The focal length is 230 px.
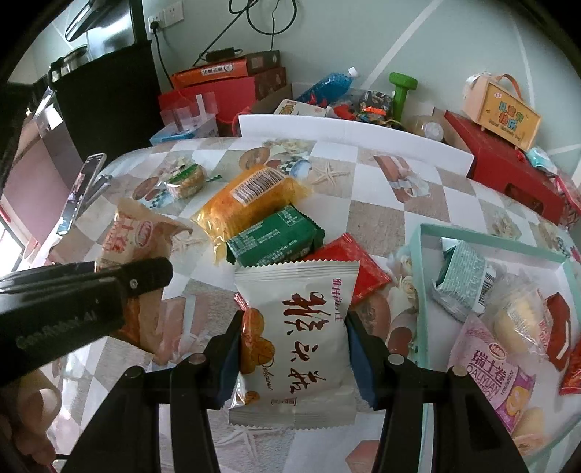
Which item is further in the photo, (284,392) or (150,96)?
(150,96)

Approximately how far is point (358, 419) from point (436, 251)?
165 millimetres

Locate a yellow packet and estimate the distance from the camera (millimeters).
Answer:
[250,203], 189 millimeters

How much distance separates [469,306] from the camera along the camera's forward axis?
12.6cm

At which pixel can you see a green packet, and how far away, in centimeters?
(275,236), 18.1 centimeters

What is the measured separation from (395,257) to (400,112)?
48.0 centimetres

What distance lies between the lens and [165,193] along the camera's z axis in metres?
0.272

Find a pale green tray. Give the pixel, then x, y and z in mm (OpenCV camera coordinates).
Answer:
(418, 278), at (100, 31, 153)

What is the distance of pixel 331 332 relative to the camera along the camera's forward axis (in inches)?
3.74

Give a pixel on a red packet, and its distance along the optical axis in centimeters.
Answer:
[368,274], 17.4 centimeters

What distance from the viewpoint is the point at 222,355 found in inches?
3.03

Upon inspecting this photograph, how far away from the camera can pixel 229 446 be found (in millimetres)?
96

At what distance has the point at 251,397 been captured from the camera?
0.082m

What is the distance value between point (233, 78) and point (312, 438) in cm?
59.7

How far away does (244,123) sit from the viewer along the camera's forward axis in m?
0.361

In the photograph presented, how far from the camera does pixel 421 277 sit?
14.7 cm

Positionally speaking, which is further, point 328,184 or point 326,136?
point 326,136

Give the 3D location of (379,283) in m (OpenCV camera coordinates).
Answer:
(0.072, 0.037, 0.169)

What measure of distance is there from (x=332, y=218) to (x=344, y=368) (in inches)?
6.15

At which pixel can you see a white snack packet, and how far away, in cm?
[295, 339], 9.3 cm

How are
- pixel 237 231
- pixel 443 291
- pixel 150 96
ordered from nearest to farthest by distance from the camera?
pixel 443 291 < pixel 237 231 < pixel 150 96

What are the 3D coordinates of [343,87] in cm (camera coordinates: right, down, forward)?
(12.5, -36.8, 45.5)

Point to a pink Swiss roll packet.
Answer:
(502, 379)
